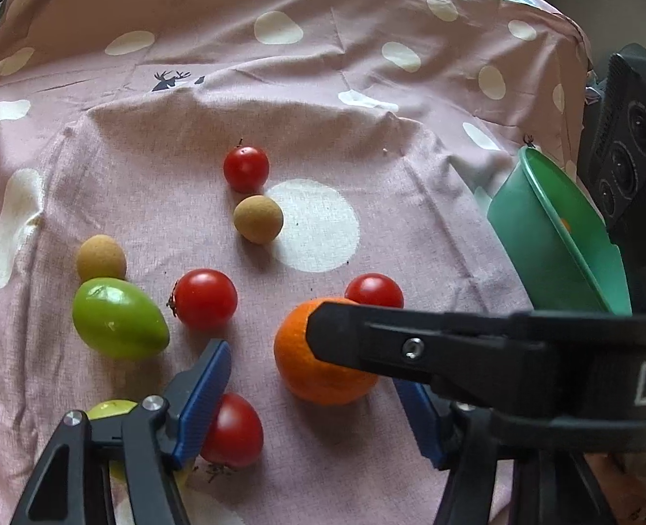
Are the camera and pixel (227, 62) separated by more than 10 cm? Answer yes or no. yes
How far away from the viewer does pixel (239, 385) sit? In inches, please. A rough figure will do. Along the camera's viewing axis, pixel (239, 385) is 5 in out.
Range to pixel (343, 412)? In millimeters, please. Pixel (343, 412) is at a depth of 127 mm.
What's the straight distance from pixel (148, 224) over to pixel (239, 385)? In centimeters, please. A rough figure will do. Measured in 3D, the distance from pixel (148, 224) to pixel (239, 385) is 10 cm.
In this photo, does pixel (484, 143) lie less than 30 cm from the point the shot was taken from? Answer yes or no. no
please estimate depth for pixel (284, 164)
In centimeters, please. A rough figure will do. Pixel (284, 164) sits 20 cm from the camera.
